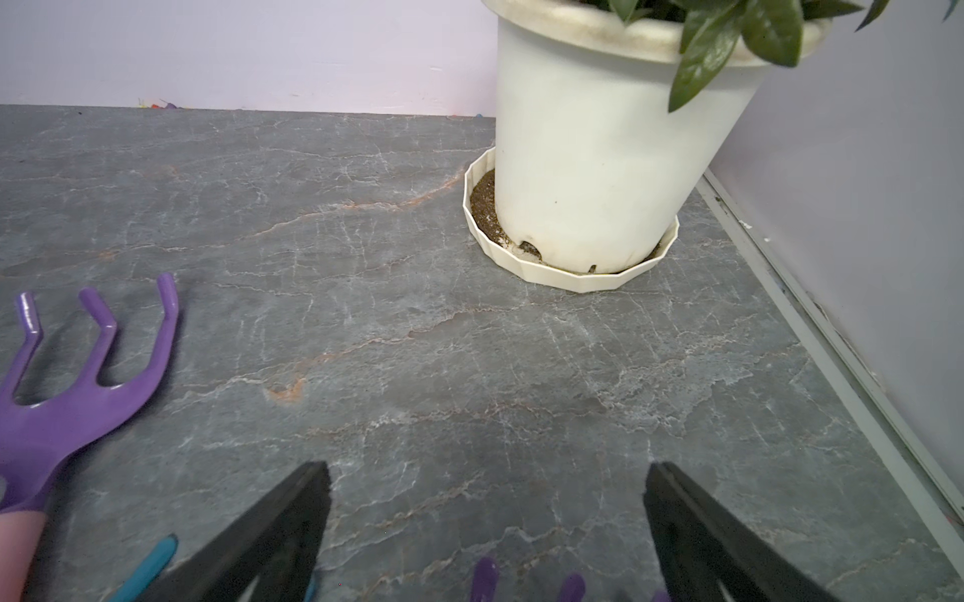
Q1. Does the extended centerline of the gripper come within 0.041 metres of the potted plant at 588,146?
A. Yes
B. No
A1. B

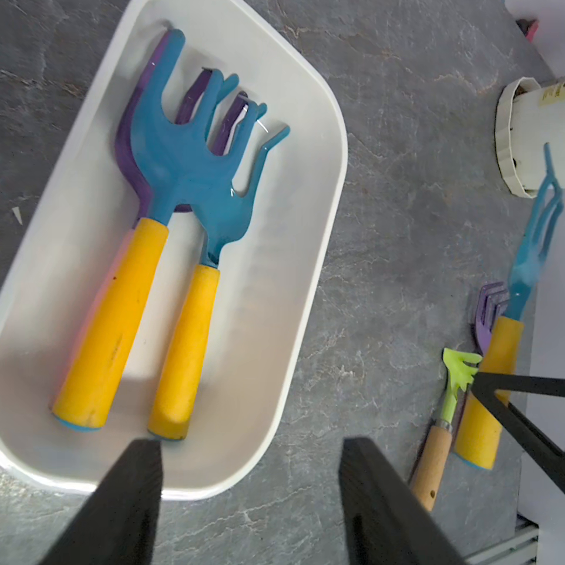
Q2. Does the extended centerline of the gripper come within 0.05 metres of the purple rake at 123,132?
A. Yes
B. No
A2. B

